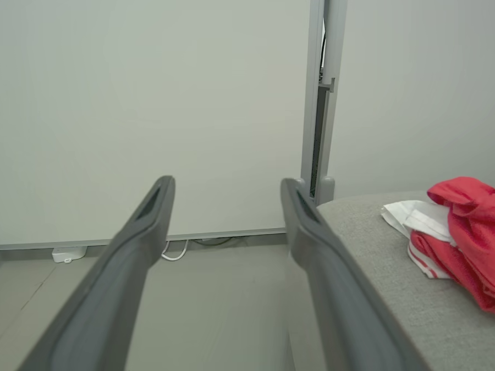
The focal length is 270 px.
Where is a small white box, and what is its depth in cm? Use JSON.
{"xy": [69, 253], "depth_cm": 83.1}
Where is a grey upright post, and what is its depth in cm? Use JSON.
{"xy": [313, 86], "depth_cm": 63.0}
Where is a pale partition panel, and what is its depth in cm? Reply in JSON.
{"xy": [127, 112], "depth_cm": 64.2}
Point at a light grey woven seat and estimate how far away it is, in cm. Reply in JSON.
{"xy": [430, 316], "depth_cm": 23.2}
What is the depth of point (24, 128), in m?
0.651
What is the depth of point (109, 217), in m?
0.769
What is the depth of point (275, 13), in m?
0.562
